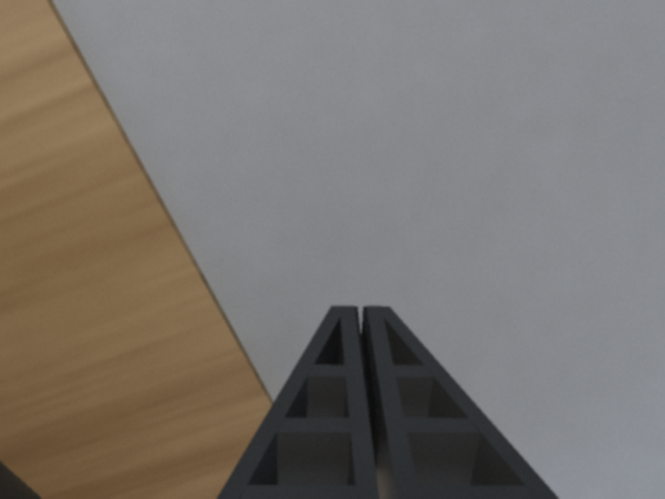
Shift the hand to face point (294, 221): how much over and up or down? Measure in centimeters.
1.2 left, 1.5 up
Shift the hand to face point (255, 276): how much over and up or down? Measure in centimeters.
1.9 left, 0.4 up
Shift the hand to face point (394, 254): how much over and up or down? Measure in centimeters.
0.8 right, 0.8 up
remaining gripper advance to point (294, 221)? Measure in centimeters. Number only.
1.4
